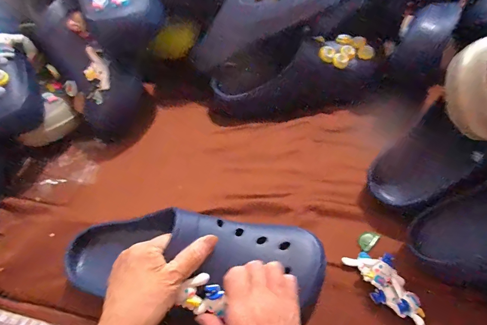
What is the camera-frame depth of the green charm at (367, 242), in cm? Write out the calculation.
Edges: (375, 232), (360, 251)
True span across the line of sight: about 3.0 cm
Apparent span = sqrt((375 - 360)^2 + (251 - 232)^2) = 24 px
Focal length: about 320 px
Distance from the camera = focal length * true span / apparent span = 320 * 3.0 / 24 = 40.0 cm
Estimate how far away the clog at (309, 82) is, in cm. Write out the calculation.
Edges: (212, 98), (384, 58)
True span across the line of sight: about 28.5 cm
Apparent span = sqrt((384 - 212)^2 + (98 - 58)^2) = 177 px
Distance from the camera = focal length * true span / apparent span = 320 * 28.5 / 177 = 51.5 cm
